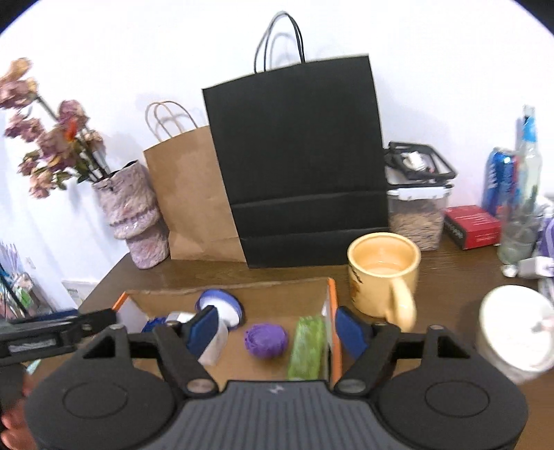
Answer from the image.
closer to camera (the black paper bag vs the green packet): The green packet
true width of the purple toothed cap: 55 mm
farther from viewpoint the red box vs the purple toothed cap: The red box
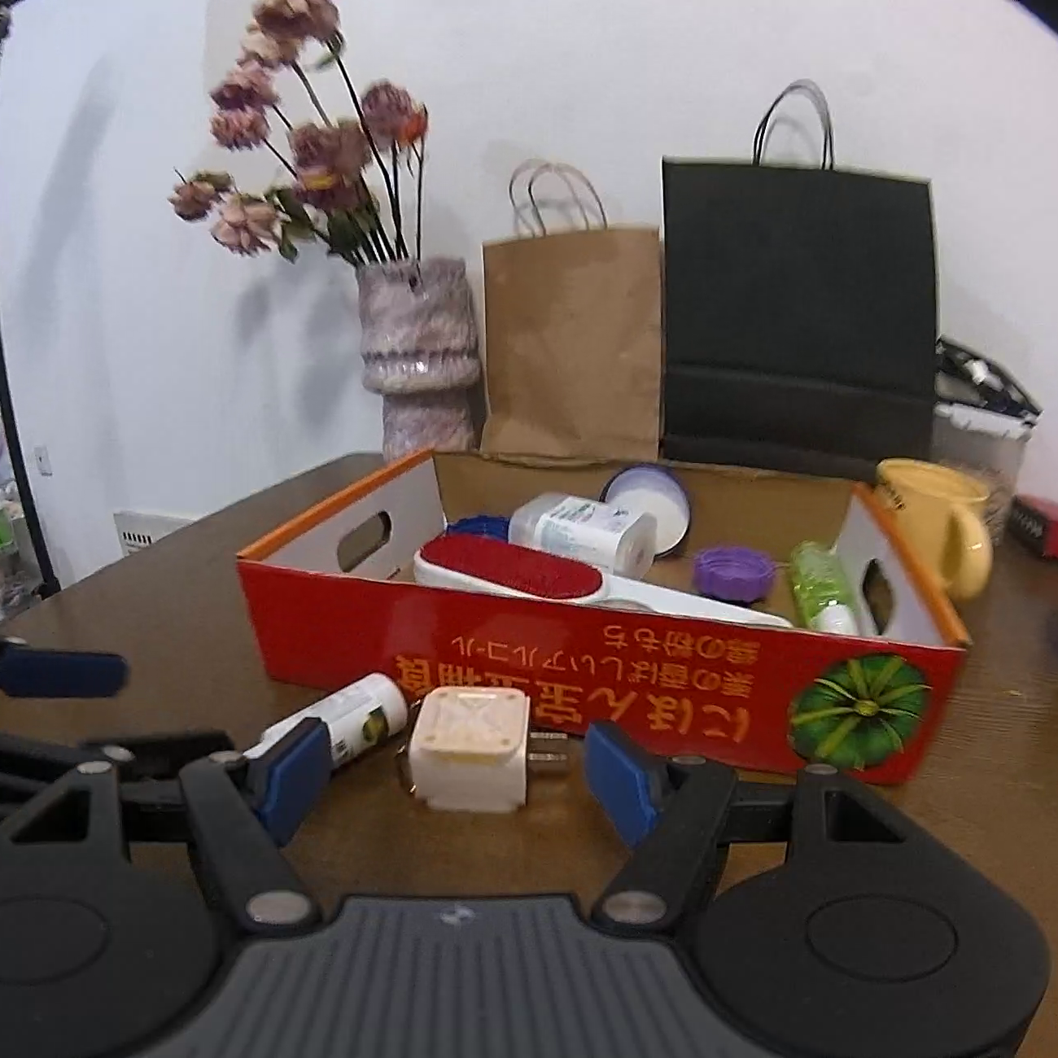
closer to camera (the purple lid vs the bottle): The bottle
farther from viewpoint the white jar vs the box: The white jar
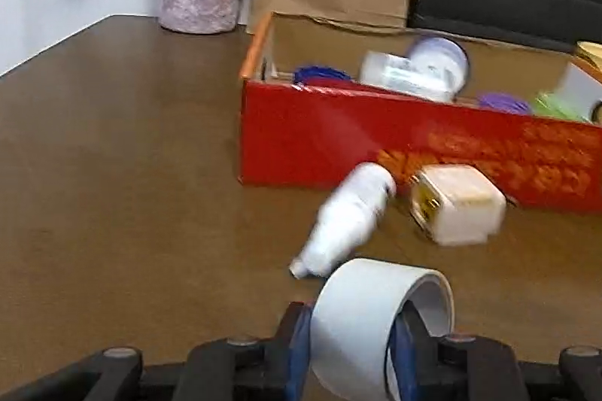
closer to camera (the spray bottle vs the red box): The spray bottle
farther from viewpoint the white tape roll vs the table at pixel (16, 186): The table
